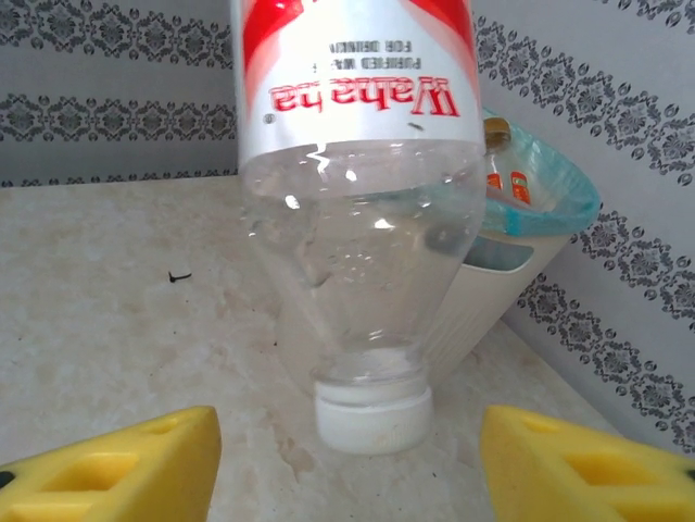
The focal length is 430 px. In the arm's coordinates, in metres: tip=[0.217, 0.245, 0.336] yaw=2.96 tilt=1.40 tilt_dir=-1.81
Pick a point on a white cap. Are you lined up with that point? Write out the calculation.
White cap: pixel (382, 419)
Going straight down, the gripper lands at: (342, 441)
Gap right in the picture ≈ 0.008 m
Gap up in the picture ≈ 0.003 m
Picture right, in the arm's axes = (cos(yaw), sin(yaw)) = (cos(2.96), sin(2.96)) = (-0.984, 0.181)
Picture up, in the arm's axes = (-sin(yaw), cos(yaw)) = (-0.181, -0.984)
Move = gap right * picture right + gap up * picture up = 0.008 * (-0.984, 0.181) + 0.003 * (-0.181, -0.984) = (-0.008, -0.002) m
Goal = tip + move = (0.217, 0.245) + (-0.008, -0.002) = (0.209, 0.243) m
Distance to move = sqrt((-0.008)^2 + (-0.002)^2) = 0.008 m
Lined up (within 0.02 m)? 0.008 < 0.02, so yes
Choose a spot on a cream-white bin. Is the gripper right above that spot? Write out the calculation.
Cream-white bin: pixel (481, 294)
Going straight down, the gripper lands at: (342, 441)
Gap right in the picture ≈ 0.144 m
Gap up in the picture ≈ 0.211 m
Picture right, in the arm's axes = (cos(yaw), sin(yaw)) = (cos(2.96), sin(2.96)) = (-0.984, 0.181)
Picture up, in the arm's axes = (-sin(yaw), cos(yaw)) = (-0.181, -0.984)
Move = gap right * picture right + gap up * picture up = 0.144 * (-0.984, 0.181) + 0.211 * (-0.181, -0.984) = (-0.180, -0.182) m
Goal = tip + move = (0.217, 0.245) + (-0.180, -0.182) = (0.037, 0.063) m
Distance to move = sqrt((-0.180)^2 + (-0.182)^2) = 0.256 m
Lined up (within 0.02 m)? 0.256 >= 0.02, so no
